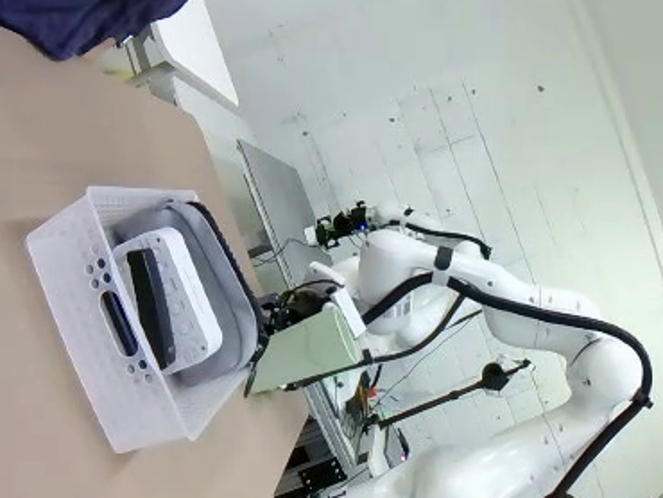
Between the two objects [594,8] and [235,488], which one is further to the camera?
[594,8]

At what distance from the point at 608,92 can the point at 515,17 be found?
0.653 meters

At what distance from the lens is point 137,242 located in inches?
23.94

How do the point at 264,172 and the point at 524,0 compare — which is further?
the point at 524,0

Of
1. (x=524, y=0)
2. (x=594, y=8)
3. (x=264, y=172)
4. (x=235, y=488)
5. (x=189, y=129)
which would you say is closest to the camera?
(x=235, y=488)

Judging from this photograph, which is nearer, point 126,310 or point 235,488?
point 126,310

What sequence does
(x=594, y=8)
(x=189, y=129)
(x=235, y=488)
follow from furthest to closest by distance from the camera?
1. (x=594, y=8)
2. (x=189, y=129)
3. (x=235, y=488)

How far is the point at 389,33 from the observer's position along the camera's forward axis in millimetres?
3416

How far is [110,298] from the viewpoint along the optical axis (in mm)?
477

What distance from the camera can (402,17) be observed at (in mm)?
3404

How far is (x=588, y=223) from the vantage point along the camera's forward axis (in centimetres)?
332.5

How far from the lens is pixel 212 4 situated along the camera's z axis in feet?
10.463

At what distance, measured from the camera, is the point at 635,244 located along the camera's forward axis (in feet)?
10.799

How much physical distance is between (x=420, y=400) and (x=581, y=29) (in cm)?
222.1

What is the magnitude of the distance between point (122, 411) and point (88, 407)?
30 mm

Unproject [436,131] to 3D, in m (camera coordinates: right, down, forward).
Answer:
(0.546, -0.632, 3.407)

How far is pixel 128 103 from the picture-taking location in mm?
856

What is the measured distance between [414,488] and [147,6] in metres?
0.777

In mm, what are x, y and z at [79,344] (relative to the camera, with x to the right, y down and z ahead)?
(-205, 72, 496)

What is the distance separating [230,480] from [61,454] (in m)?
0.304

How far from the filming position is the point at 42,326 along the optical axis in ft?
1.560

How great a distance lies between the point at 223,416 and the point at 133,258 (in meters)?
0.272

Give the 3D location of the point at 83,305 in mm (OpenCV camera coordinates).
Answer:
(-197, 40, 490)
